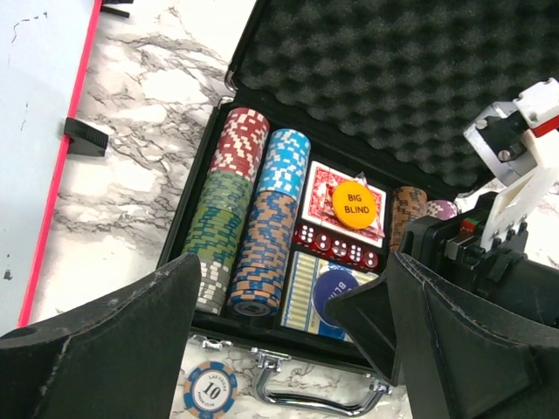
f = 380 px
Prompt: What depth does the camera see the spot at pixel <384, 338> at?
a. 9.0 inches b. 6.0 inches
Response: a. 9.0 inches

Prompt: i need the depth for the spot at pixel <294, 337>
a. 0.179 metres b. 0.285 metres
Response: b. 0.285 metres

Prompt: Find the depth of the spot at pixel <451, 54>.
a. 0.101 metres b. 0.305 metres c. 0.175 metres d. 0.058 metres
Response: b. 0.305 metres

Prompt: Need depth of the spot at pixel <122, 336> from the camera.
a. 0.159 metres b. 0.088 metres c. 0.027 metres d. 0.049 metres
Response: b. 0.088 metres

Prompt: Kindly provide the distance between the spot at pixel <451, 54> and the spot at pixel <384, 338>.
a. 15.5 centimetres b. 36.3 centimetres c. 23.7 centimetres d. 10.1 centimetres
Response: c. 23.7 centimetres

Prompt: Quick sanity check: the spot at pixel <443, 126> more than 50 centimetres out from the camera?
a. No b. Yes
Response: a. No

